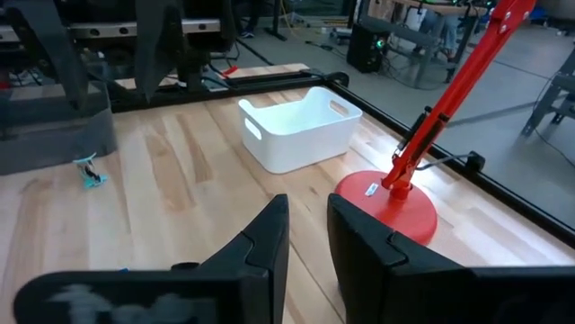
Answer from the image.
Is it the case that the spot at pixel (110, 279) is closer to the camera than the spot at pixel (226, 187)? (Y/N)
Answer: Y
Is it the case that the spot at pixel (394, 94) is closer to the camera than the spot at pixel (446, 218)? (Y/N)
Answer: N
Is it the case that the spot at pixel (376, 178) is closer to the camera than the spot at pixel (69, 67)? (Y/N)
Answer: N
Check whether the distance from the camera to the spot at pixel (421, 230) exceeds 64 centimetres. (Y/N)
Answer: N
